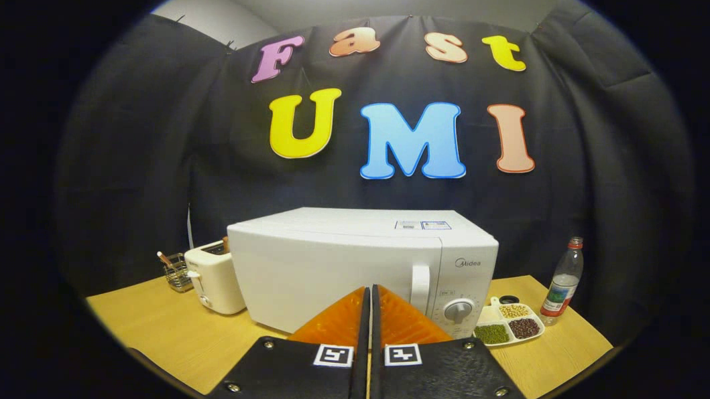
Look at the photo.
depth of the toaster at 213,280: 34cm
depth order the dial at 458,310 vs point 282,269 - farther: Point 282,269
spatial distance the toaster at 213,280 to the microwave at 342,266: 29cm
